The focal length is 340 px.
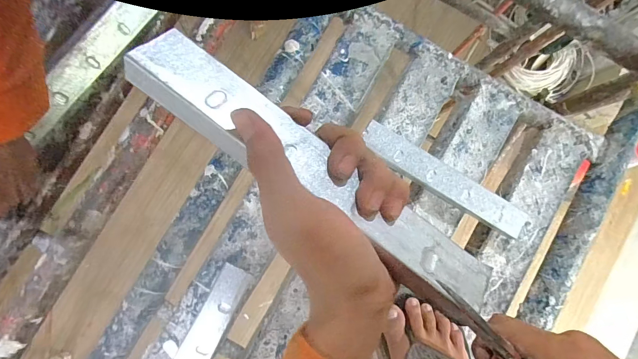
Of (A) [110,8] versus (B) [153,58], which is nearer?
(B) [153,58]

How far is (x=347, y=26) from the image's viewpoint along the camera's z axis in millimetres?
488

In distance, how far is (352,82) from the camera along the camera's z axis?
0.473 m

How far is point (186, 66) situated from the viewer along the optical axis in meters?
0.190

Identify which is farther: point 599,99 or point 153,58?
point 599,99

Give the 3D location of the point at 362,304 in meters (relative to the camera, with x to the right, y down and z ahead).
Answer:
(0.022, 0.064, 0.175)

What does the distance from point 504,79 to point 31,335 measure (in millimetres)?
2422

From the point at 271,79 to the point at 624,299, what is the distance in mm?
2650

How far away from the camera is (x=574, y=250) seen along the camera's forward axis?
46.0cm

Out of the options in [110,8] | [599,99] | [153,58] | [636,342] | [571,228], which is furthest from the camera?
[636,342]

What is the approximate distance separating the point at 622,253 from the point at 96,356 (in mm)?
2736

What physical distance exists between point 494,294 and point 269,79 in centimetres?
41.9

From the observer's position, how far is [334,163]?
0.197 meters

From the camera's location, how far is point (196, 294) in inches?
16.91

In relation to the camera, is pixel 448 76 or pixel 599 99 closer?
pixel 448 76

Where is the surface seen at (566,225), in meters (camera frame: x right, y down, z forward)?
(0.345, 0.064, 0.479)

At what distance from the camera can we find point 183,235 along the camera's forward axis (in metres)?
0.435

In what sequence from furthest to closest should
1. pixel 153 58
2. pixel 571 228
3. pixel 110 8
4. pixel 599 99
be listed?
pixel 599 99
pixel 571 228
pixel 110 8
pixel 153 58

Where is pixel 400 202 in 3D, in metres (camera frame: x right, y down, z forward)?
(0.049, 0.014, 0.205)

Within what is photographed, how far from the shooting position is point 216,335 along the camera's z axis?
0.399 metres

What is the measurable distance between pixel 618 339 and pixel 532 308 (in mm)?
2320

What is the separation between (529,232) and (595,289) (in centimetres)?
226.0

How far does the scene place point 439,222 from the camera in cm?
46.4
